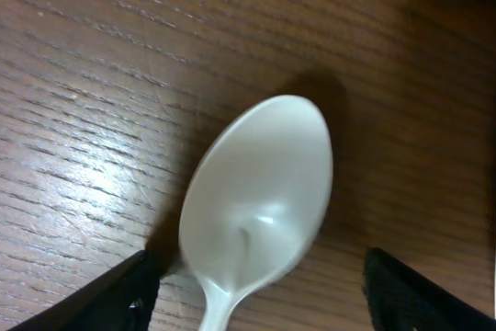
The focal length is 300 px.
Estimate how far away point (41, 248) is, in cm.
9.5
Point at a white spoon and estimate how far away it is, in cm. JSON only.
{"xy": [256, 198], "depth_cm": 8.6}
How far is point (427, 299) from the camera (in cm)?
6.2
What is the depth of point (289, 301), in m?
0.104
